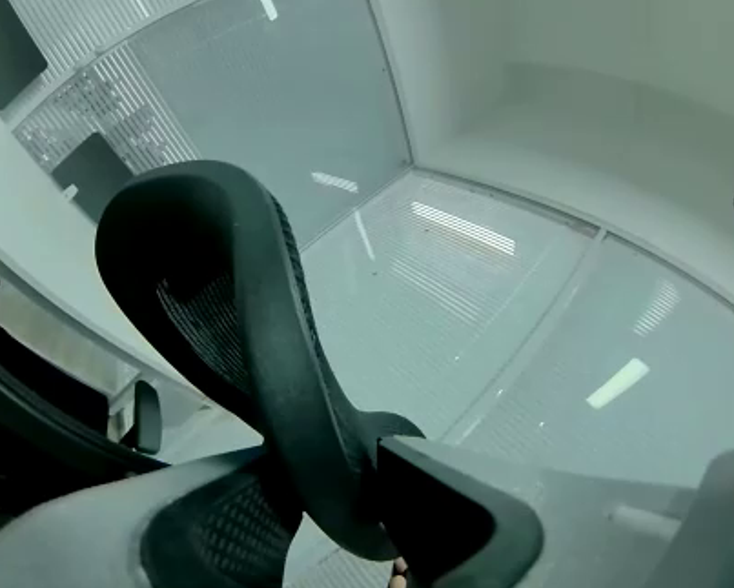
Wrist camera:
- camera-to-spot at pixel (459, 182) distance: 62.4 inches
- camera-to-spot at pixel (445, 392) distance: 34.8 inches
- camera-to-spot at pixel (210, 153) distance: 39.4 inches
